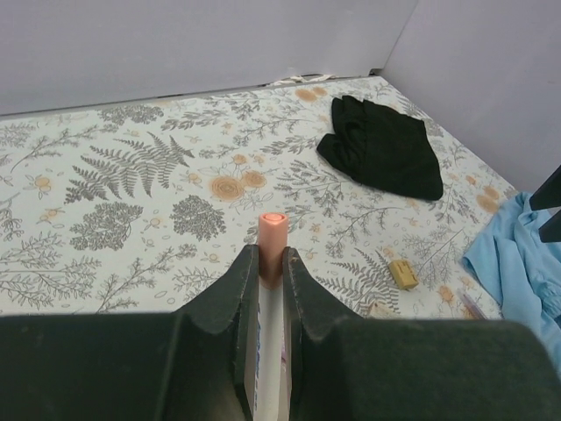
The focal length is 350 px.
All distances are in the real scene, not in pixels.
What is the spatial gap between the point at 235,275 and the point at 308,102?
0.545 meters

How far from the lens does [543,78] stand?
573 millimetres

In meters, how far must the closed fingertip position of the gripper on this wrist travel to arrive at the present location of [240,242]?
0.226

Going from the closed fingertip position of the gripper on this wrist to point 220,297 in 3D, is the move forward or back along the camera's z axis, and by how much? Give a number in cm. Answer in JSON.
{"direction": "back", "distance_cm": 6.0}

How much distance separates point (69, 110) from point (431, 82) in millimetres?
675

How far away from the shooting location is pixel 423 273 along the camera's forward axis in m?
0.418

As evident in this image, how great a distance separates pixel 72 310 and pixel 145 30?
0.355 m

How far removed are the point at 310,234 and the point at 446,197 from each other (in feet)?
0.870

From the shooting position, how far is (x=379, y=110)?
610 millimetres

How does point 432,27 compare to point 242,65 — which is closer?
point 242,65

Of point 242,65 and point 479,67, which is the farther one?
point 479,67

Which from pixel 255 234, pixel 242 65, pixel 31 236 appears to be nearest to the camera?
pixel 31 236

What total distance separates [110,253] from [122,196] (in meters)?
0.073

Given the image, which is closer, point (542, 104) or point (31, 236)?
point (31, 236)

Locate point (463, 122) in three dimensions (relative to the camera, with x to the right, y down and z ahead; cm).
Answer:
(38.4, -18.5, 69.1)

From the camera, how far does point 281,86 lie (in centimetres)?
61.9

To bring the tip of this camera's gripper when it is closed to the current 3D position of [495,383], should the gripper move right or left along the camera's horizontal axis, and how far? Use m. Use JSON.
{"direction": "right", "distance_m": 0.021}

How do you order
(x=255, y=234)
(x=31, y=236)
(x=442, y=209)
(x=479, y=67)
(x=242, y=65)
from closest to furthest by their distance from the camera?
1. (x=31, y=236)
2. (x=255, y=234)
3. (x=442, y=209)
4. (x=242, y=65)
5. (x=479, y=67)

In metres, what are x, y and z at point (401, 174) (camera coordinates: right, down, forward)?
(0.190, -0.057, 0.508)

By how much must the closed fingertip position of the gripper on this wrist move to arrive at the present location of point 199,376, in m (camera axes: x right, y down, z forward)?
(-0.010, 0.006, -0.099)

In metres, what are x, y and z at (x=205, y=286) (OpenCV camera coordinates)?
(-0.065, 0.069, 0.328)

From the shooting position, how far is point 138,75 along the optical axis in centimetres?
48.1

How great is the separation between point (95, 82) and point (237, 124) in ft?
0.644

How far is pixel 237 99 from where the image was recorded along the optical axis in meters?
0.545

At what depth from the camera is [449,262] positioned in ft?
1.453

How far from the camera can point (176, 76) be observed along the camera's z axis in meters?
0.517

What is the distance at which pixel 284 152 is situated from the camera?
494 mm
